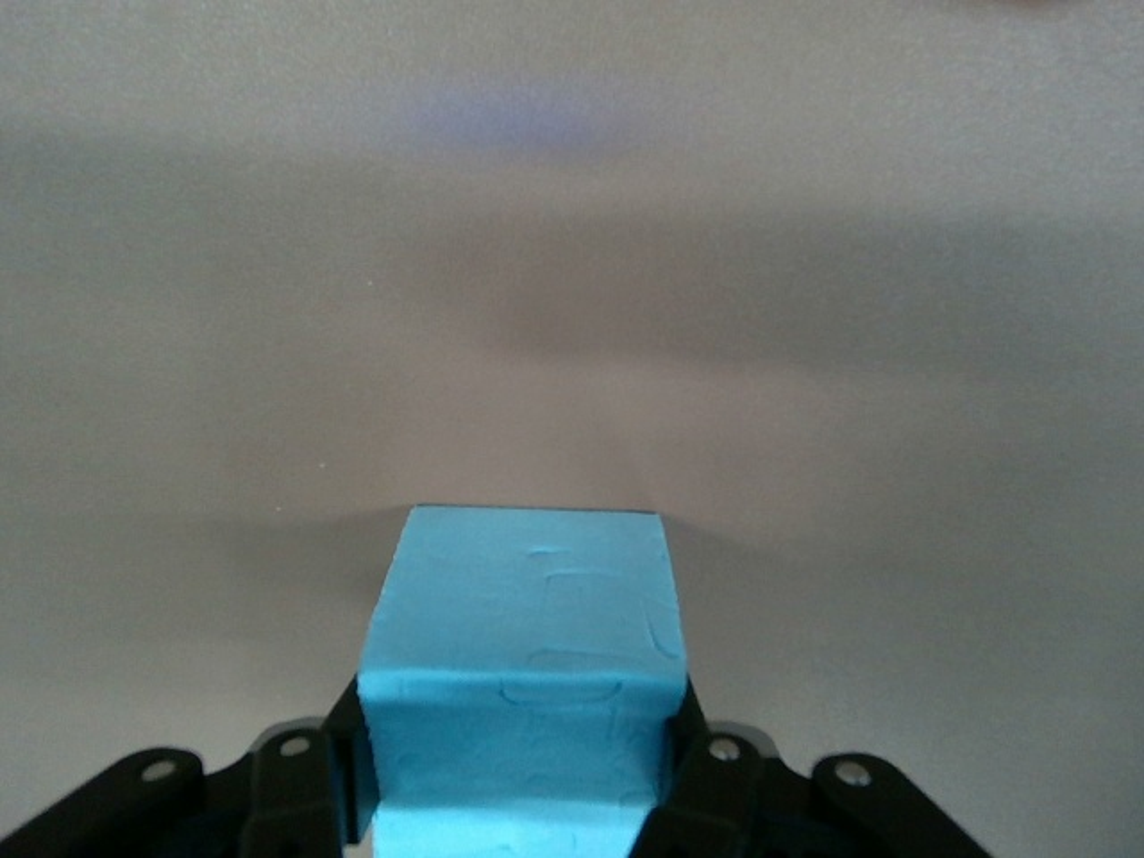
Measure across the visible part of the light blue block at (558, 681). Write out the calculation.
True span ≈ 5.6 cm
Edge pixels: (360, 681), (685, 681)
Apparent span = 685 - 360 = 325 px
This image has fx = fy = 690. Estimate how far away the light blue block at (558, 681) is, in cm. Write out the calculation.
Depth = focal length · true span / apparent span = 690 · 5.6 / 325 = 11.9 cm
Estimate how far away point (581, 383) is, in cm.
15.7
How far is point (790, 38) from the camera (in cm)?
13.0
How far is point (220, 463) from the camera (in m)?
0.164
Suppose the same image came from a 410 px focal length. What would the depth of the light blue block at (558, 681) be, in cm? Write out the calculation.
Depth = focal length · true span / apparent span = 410 · 5.6 / 325 = 7.1 cm
